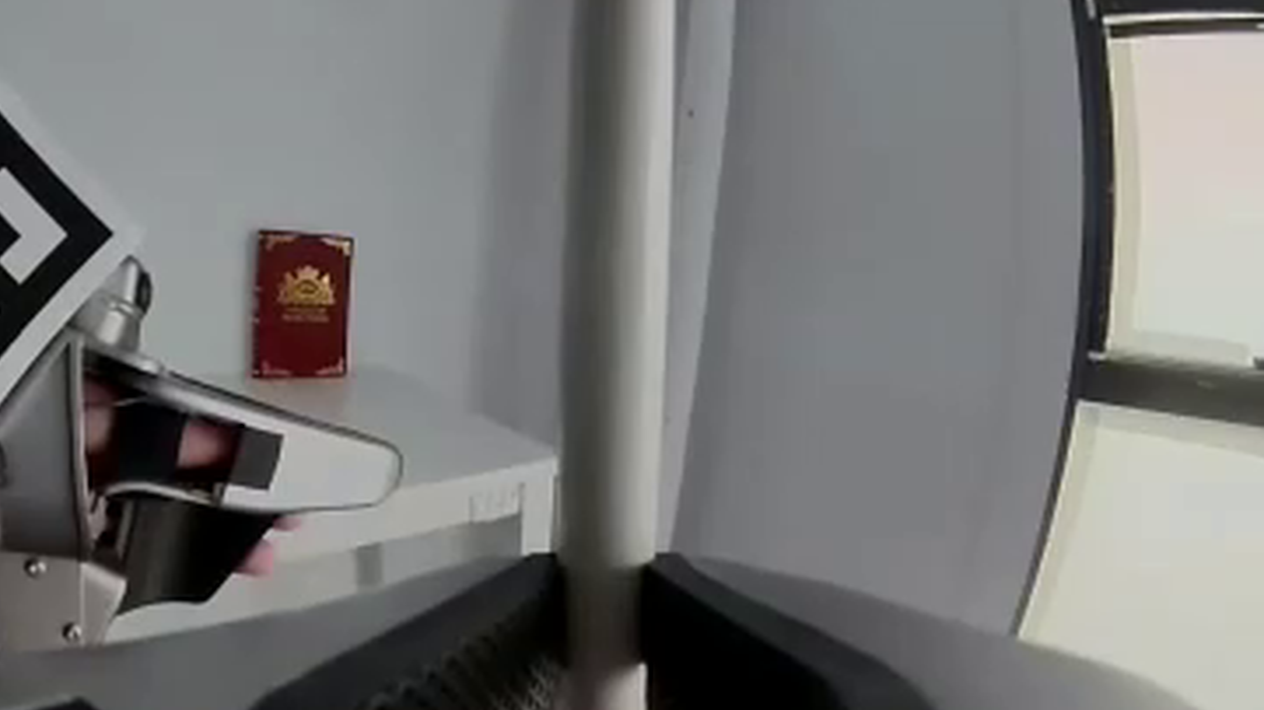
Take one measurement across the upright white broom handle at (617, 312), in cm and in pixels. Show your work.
True span: about 1.9 cm
Edges: (566, 312), (667, 313)
Span in pixels = sqrt((667 - 566)^2 + (313 - 312)^2) = 101 px
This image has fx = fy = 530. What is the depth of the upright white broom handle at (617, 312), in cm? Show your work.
Distance = focal length * true span / span in pixels = 530 * 1.9 / 101 = 10.0 cm
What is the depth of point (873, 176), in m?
0.921
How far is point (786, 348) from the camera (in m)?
1.050
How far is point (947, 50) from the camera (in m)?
0.807
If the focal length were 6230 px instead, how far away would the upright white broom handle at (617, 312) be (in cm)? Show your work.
Distance = focal length * true span / span in pixels = 6230 * 1.9 / 101 = 117.2 cm
